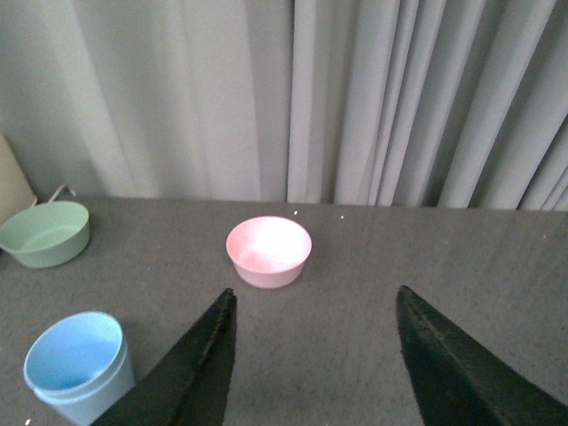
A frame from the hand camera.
the surface at <208, 27> distance from viewpoint (cm):
48.4
farther target (the surface at <109, 201>, the surface at <440, 377>):
surface at <109, 201>
sensor-to-surface at <159, 299> distance (cm):
47.3
Euclidean distance the surface at <281, 207> to the surface at <159, 299> (cm):
28.2
the surface at <281, 207> depth (cm):
66.3
camera range to the surface at <181, 123> (cm):
59.8
